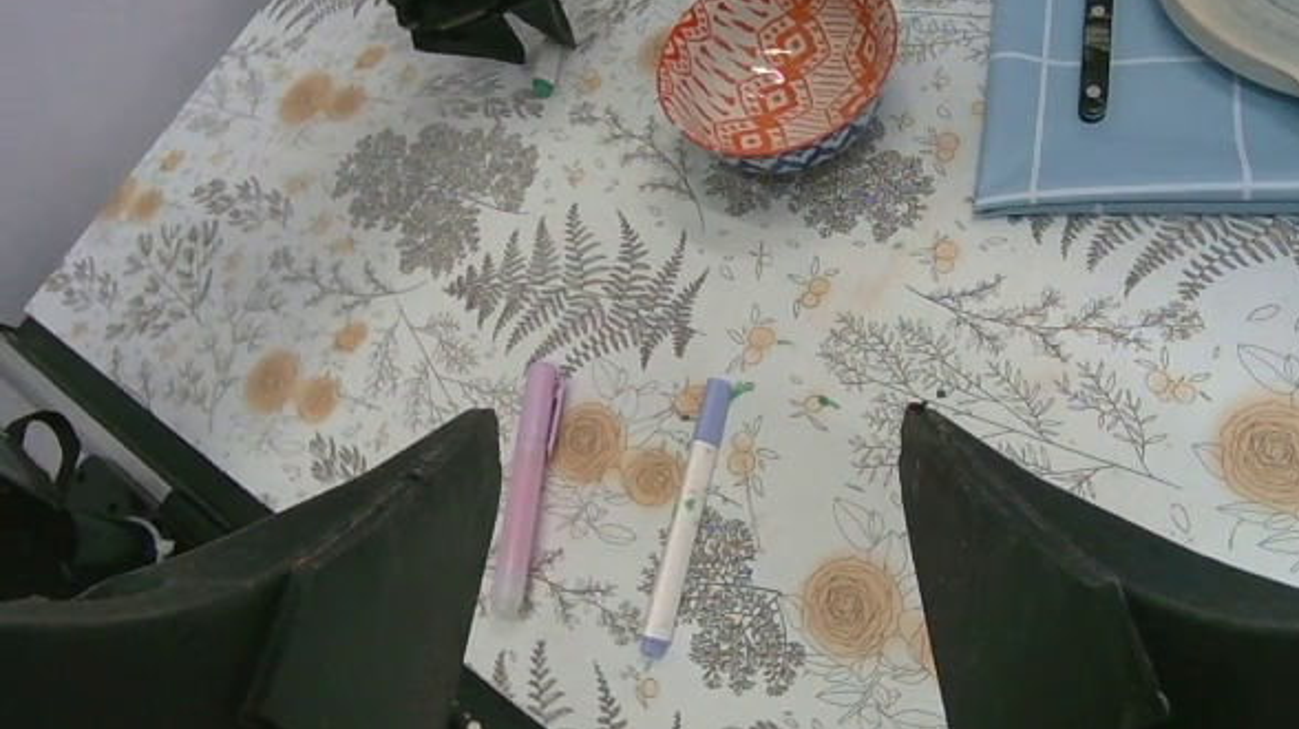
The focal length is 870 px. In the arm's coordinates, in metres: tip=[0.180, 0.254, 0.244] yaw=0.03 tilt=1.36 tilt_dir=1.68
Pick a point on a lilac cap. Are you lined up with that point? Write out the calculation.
Lilac cap: at (710, 431)
Spot straight below the gripper: (903, 620)
Error right in the image ≈ -0.077 m
Error up in the image ≈ 0.083 m
Image right, in the arm's axes = (cos(yaw), sin(yaw)) = (cos(0.03), sin(0.03)) = (1.000, 0.030)
Image up, in the arm's axes = (-sin(yaw), cos(yaw)) = (-0.030, 1.000)
Move = error right * image right + error up * image up = -0.077 * (1.000, 0.030) + 0.083 * (-0.030, 1.000) = (-0.079, 0.081) m
Target = tip + move = (0.180, 0.254) + (-0.079, 0.081) = (0.101, 0.335) m
Distance to move = sqrt((-0.079)^2 + 0.081^2) = 0.113 m
Lined up (within 0.02 m)? 0.113 >= 0.02, so no
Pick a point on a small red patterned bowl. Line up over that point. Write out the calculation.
Small red patterned bowl: at (774, 67)
Spot straight below the gripper: (903, 620)
Error right in the image ≈ -0.037 m
Error up in the image ≈ 0.278 m
Image right, in the arm's axes = (cos(yaw), sin(yaw)) = (cos(0.03), sin(0.03)) = (1.000, 0.030)
Image up, in the arm's axes = (-sin(yaw), cos(yaw)) = (-0.030, 1.000)
Move = error right * image right + error up * image up = -0.037 * (1.000, 0.030) + 0.278 * (-0.030, 1.000) = (-0.045, 0.277) m
Target = tip + move = (0.180, 0.254) + (-0.045, 0.277) = (0.135, 0.531) m
Distance to move = sqrt((-0.045)^2 + 0.277^2) = 0.281 m
Lined up before moving (within 0.02 m)? 0.281 >= 0.02, so no
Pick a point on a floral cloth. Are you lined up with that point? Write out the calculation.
Floral cloth: at (336, 263)
Spot straight below the gripper: (903, 620)
Error right in the image ≈ -0.319 m
Error up in the image ≈ 0.220 m
Image right, in the arm's axes = (cos(yaw), sin(yaw)) = (cos(0.03), sin(0.03)) = (1.000, 0.030)
Image up, in the arm's axes = (-sin(yaw), cos(yaw)) = (-0.030, 1.000)
Move = error right * image right + error up * image up = -0.319 * (1.000, 0.030) + 0.220 * (-0.030, 1.000) = (-0.326, 0.210) m
Target = tip + move = (0.180, 0.254) + (-0.326, 0.210) = (-0.146, 0.464) m
Distance to move = sqrt((-0.326)^2 + 0.210^2) = 0.388 m
Lined up (within 0.02 m)? 0.388 >= 0.02, so no
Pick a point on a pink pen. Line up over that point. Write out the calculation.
Pink pen: at (542, 398)
Spot straight below the gripper: (903, 620)
Error right in the image ≈ -0.159 m
Error up in the image ≈ 0.107 m
Image right, in the arm's axes = (cos(yaw), sin(yaw)) = (cos(0.03), sin(0.03)) = (1.000, 0.030)
Image up, in the arm's axes = (-sin(yaw), cos(yaw)) = (-0.030, 1.000)
Move = error right * image right + error up * image up = -0.159 * (1.000, 0.030) + 0.107 * (-0.030, 1.000) = (-0.162, 0.102) m
Target = tip + move = (0.180, 0.254) + (-0.162, 0.102) = (0.018, 0.356) m
Distance to move = sqrt((-0.162)^2 + 0.102^2) = 0.191 m
Lined up before moving (within 0.02 m)? 0.191 >= 0.02, so no
